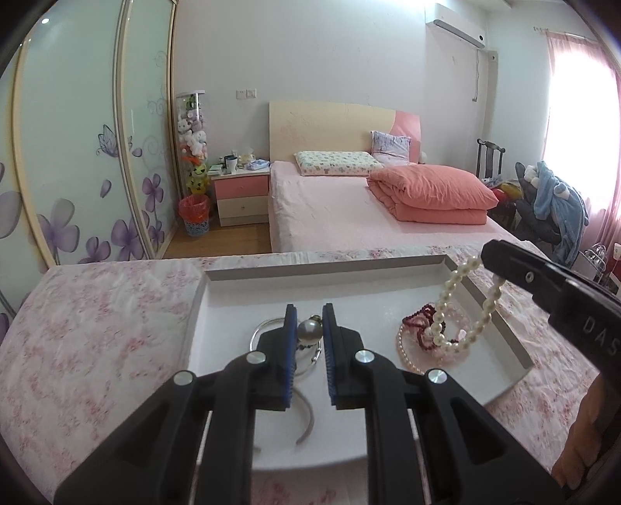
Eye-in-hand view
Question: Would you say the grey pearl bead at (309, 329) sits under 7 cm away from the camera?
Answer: No.

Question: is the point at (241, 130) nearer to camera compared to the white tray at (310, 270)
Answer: No.

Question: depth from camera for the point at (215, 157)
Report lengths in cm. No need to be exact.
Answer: I'd estimate 192 cm.

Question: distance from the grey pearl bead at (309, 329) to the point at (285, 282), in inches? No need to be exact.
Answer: ~6 in

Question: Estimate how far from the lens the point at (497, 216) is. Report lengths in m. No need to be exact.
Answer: It's roughly 1.80 m from the lens.

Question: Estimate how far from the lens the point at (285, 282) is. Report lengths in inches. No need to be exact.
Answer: 11 in.

